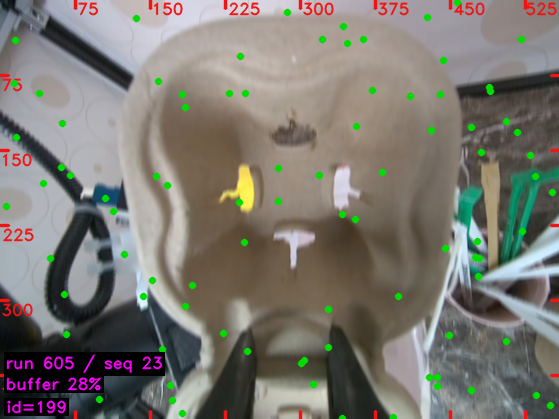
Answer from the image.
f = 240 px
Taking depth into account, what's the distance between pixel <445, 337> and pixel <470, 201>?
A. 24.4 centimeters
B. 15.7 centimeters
A.
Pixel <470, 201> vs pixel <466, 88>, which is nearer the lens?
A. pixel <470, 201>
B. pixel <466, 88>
A.
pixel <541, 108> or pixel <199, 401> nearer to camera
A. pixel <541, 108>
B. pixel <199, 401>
B.
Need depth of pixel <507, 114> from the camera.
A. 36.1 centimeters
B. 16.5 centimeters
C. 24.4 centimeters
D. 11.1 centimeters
A.
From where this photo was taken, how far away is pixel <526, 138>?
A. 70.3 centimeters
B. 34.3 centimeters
B.
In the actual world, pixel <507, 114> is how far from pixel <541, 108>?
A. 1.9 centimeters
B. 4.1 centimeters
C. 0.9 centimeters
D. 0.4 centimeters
B.
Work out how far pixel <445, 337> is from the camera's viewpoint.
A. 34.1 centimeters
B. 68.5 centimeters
A.
